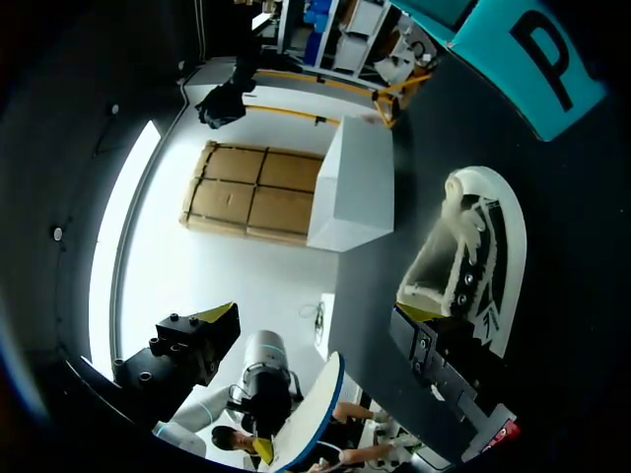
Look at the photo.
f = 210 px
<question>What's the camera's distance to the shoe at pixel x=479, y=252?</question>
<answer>about 14.0 centimeters</answer>
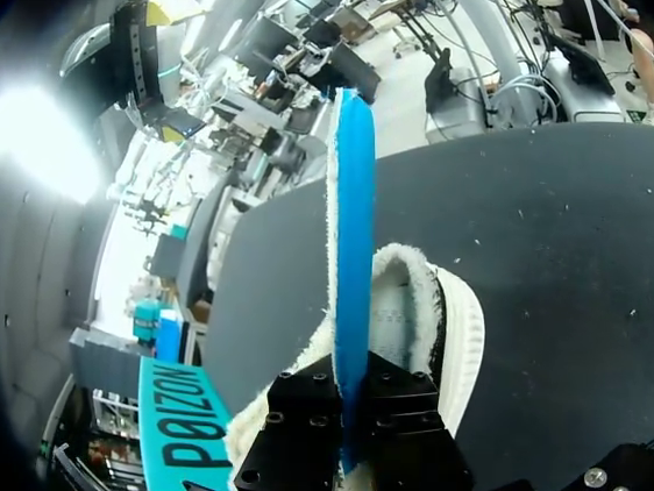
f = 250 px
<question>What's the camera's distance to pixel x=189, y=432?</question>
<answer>about 21.6 centimeters</answer>
